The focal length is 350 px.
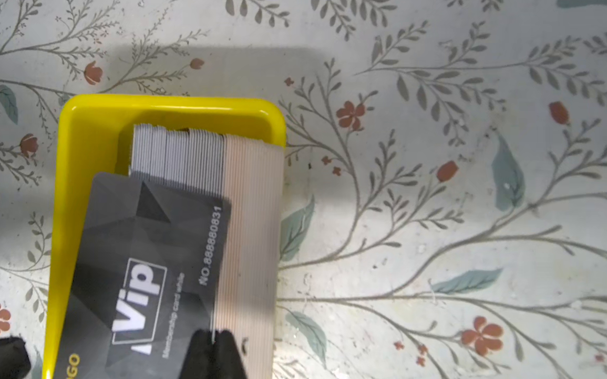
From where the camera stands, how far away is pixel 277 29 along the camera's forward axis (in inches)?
6.75

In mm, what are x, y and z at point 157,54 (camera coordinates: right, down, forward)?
(-76, -66, 168)

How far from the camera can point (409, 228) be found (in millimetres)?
181

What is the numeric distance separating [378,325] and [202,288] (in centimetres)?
9.1

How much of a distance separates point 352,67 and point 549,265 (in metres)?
0.12

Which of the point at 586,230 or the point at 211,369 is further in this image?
the point at 586,230

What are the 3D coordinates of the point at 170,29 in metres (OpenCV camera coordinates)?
(-0.069, -0.078, 0.168)

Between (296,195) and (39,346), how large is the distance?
0.520ft

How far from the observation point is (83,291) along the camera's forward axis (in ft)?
0.40

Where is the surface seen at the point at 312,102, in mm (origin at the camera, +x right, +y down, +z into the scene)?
(3, -40, 175)

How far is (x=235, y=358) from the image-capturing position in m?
0.08

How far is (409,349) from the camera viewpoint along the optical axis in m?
0.18

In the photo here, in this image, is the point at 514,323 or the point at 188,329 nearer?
the point at 188,329

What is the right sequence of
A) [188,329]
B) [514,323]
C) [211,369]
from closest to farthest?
[211,369] < [188,329] < [514,323]

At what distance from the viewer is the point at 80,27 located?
6.47 inches

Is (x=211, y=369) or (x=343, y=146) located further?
(x=343, y=146)

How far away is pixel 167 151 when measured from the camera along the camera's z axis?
128 millimetres

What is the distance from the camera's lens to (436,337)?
0.18 m

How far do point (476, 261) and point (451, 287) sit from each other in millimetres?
15

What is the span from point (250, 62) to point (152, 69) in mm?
52

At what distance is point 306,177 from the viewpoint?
0.18 meters

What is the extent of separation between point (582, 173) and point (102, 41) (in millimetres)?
232

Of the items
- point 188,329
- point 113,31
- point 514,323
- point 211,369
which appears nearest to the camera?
point 211,369
